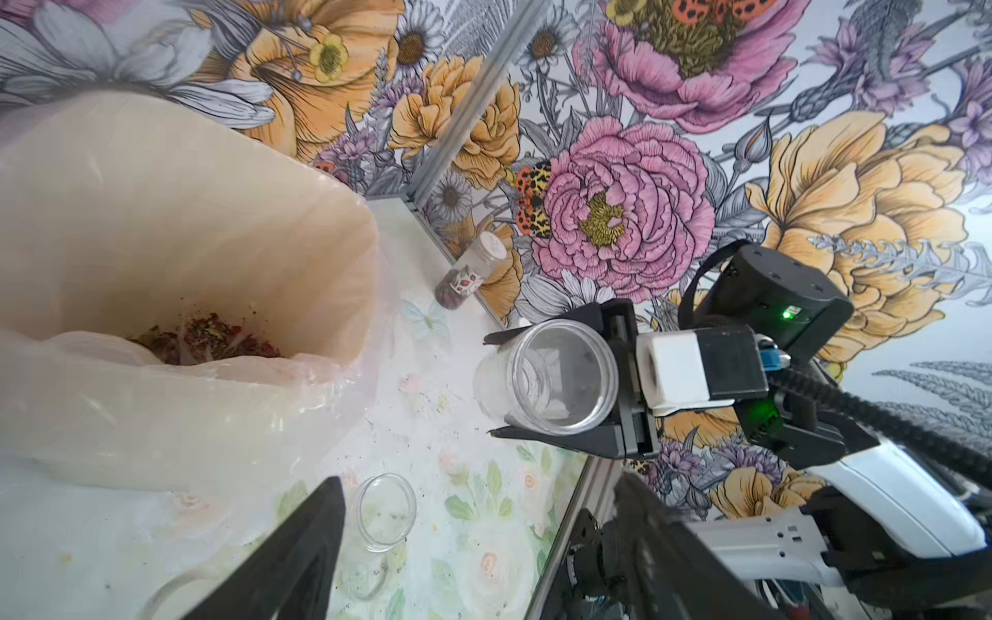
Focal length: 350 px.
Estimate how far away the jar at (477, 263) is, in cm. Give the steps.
Physical size ~ 17.8 cm
Opposite edges: (441, 305), (499, 238)
Apparent size = sqrt((499 - 441)**2 + (305 - 238)**2) = 89 px
Distance = focal length * physical size / apparent size = 350 * 17.8 / 89 = 70.0 cm
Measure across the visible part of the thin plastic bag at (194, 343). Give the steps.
Physical size ~ 26.0 cm
Opposite edges: (194, 112), (194, 491)
Apparent size = 491 - 112 = 379 px
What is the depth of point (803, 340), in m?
0.23
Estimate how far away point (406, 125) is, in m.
0.72
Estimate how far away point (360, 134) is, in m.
0.65
